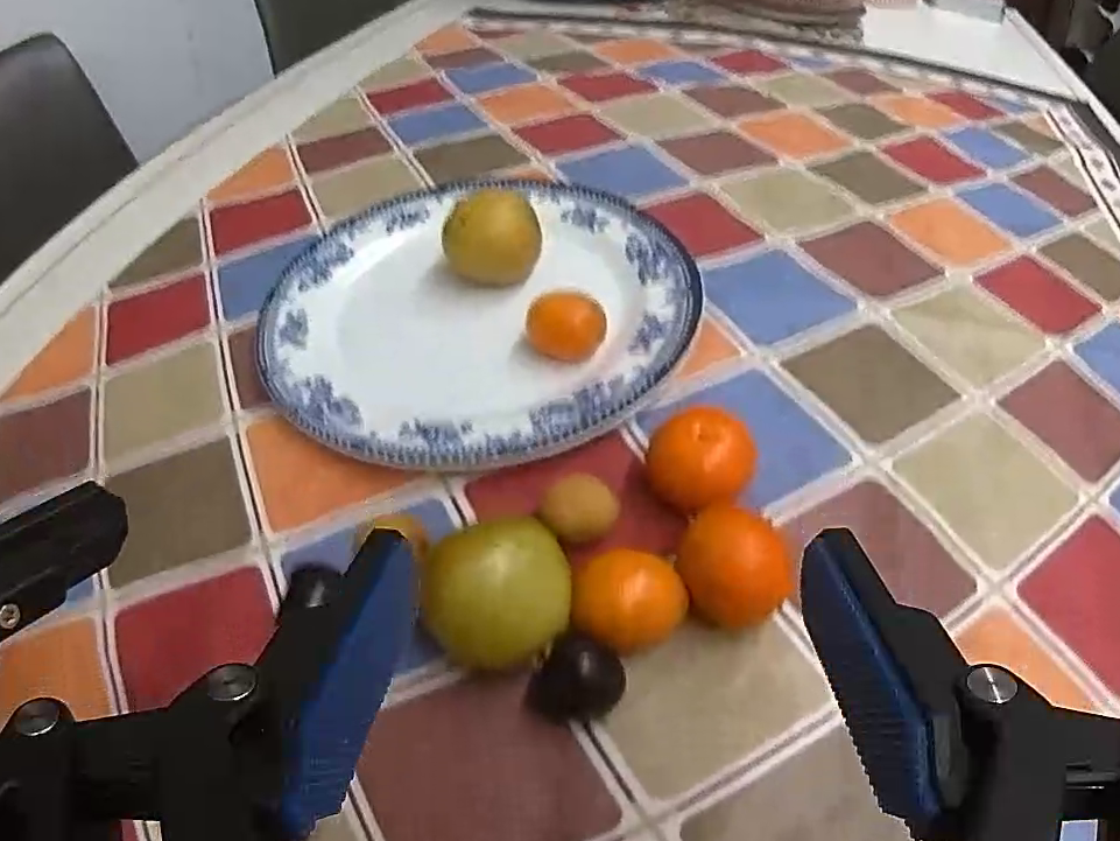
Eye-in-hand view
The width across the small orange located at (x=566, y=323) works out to 3.7 cm.
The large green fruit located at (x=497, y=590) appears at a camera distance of 19.4 cm.
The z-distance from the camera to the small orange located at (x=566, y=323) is 31.1 cm.
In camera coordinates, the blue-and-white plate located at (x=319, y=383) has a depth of 30.3 cm.
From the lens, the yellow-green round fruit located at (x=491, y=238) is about 33.7 cm away.
